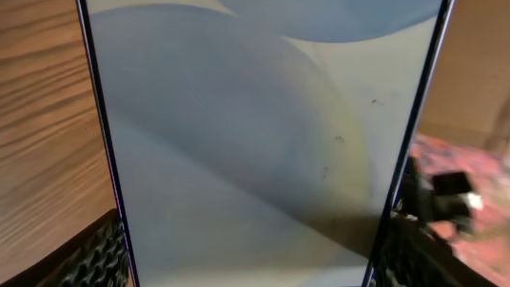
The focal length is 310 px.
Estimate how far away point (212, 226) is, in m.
0.089
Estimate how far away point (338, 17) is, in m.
0.064
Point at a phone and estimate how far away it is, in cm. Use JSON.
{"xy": [263, 45], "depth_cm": 6.8}
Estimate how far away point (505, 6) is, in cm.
65.9
